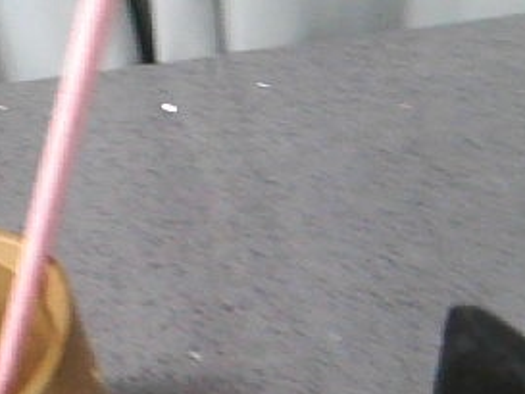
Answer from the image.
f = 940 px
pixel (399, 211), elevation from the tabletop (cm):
0.0
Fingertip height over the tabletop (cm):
22.1
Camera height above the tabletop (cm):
31.4
